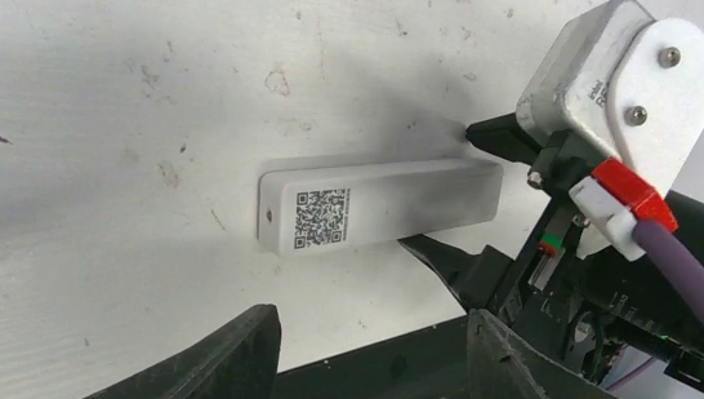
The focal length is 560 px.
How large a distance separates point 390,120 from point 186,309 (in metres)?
0.134

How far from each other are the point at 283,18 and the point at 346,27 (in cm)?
3.2

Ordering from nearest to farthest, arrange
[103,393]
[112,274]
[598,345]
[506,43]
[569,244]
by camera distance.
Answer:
1. [103,393]
2. [569,244]
3. [112,274]
4. [506,43]
5. [598,345]

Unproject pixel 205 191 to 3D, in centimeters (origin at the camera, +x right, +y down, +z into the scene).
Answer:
(-6.0, -0.3, 23.6)

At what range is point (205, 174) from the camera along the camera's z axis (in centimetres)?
23.5

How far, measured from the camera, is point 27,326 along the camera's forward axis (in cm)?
20.7

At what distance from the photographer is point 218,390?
98 mm

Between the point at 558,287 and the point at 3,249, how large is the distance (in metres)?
0.197

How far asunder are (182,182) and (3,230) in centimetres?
6.3

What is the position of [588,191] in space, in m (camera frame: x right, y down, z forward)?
(0.062, -0.002, 0.143)

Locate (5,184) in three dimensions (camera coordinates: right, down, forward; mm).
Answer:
(-114, -5, 193)

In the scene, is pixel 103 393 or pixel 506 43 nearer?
pixel 103 393

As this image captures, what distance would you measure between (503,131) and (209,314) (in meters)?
0.173

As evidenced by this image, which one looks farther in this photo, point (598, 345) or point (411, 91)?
point (598, 345)

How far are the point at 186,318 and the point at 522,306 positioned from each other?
5.67 inches

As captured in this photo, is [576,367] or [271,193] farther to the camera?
[576,367]

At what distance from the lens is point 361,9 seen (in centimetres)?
26.0

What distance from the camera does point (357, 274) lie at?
30.3 centimetres

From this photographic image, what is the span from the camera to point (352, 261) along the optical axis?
0.979 ft

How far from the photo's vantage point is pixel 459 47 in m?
0.304

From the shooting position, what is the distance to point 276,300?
0.274 meters

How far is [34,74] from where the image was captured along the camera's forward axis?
190 millimetres

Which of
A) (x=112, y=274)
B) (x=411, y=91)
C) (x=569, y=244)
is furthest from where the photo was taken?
(x=411, y=91)
